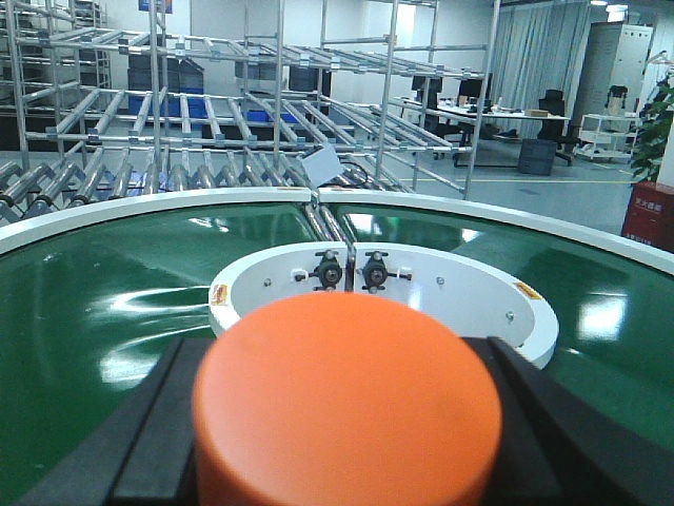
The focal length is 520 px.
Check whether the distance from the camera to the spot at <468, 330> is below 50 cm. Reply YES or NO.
NO

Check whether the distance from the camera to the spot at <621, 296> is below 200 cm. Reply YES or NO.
YES

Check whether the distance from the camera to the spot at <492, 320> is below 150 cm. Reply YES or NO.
YES

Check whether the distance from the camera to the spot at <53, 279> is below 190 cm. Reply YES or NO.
YES

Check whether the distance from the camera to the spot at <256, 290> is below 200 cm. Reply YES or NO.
YES

